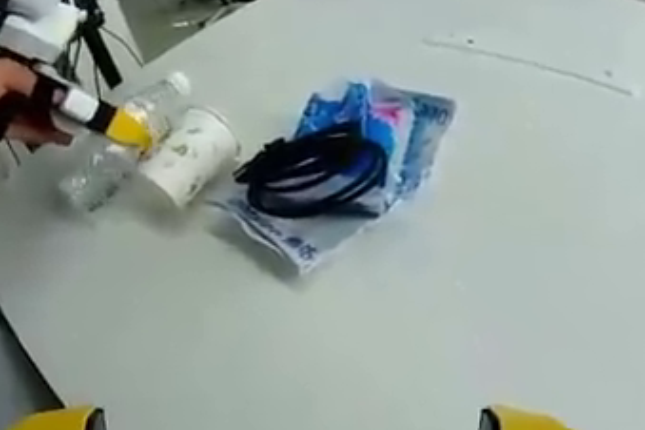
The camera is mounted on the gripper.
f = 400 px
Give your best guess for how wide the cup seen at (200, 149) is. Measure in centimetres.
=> 5.4 centimetres
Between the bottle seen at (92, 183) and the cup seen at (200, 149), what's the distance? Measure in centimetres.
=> 14.4 centimetres
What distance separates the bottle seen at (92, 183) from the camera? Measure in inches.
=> 15.1 inches
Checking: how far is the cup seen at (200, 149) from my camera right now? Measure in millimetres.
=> 325 millimetres
